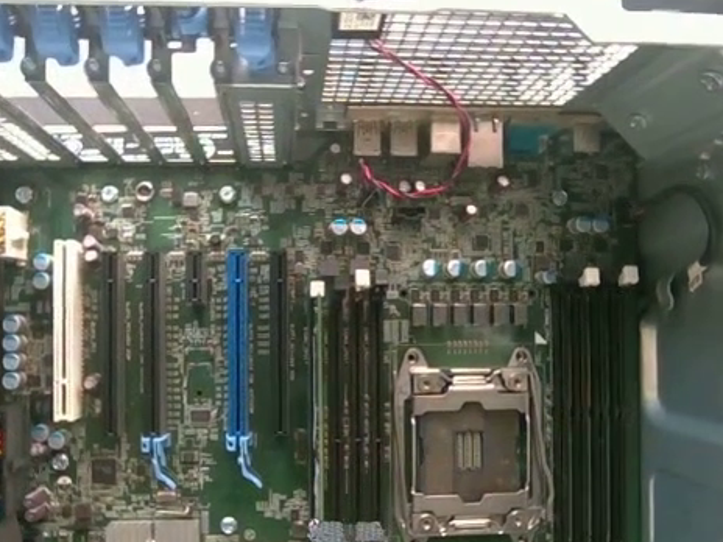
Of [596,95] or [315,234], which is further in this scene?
[315,234]

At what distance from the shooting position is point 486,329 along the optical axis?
1.058ft

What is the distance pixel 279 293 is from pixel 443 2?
16.6cm

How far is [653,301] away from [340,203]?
16.9 centimetres

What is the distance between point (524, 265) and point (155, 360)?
19.5 cm

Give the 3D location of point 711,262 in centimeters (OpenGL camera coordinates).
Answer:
(15.7, 0.3, -28.6)

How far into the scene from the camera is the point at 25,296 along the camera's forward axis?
29.4 cm

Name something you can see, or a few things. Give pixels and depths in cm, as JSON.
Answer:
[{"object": "motherboard", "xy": [289, 399], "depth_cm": 30.4}, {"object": "CPU socket", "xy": [471, 447], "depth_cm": 31.5}]

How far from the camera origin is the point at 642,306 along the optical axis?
334 millimetres

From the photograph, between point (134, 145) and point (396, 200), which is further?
point (396, 200)

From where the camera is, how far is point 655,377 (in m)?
0.326

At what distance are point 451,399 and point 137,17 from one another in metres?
0.218

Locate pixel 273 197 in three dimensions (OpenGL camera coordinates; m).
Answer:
(-0.045, 0.038, -0.315)

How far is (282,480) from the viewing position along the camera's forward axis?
302 mm

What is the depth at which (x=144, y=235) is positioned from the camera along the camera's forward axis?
305mm

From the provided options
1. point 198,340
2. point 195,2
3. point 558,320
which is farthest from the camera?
point 558,320

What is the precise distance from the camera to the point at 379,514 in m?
0.305

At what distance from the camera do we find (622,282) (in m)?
0.318
